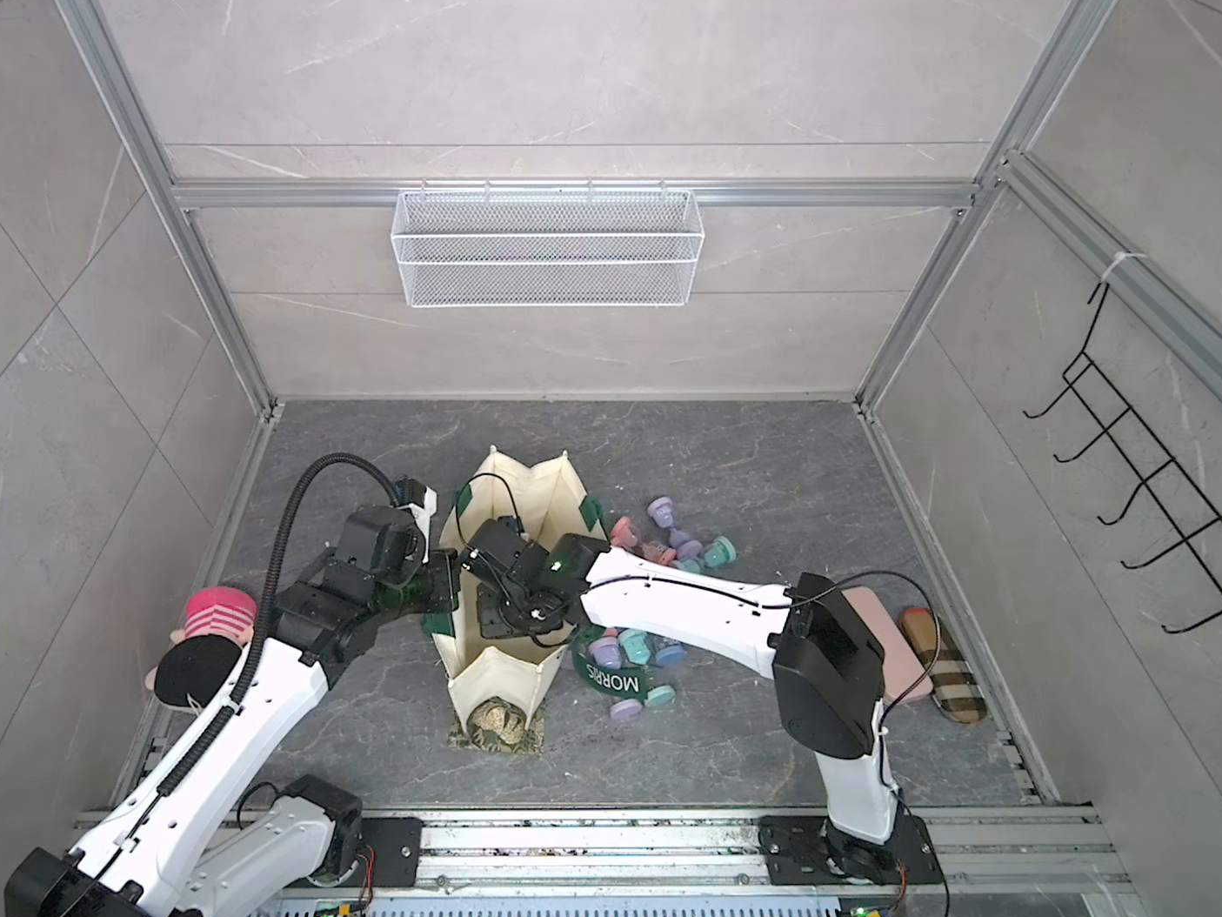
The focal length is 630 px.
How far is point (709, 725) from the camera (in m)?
0.852
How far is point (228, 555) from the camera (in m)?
1.039
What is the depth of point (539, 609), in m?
0.605
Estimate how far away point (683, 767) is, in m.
0.817
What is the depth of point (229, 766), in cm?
44.4
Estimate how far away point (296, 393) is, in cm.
126.7
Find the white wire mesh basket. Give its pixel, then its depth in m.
(652, 251), 0.911 m
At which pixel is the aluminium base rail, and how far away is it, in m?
(458, 872), 0.743 m
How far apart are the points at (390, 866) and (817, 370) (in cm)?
107.7
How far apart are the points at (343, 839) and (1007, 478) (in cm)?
99.7
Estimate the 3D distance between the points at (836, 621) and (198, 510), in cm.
97.8
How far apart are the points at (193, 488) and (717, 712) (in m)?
0.870
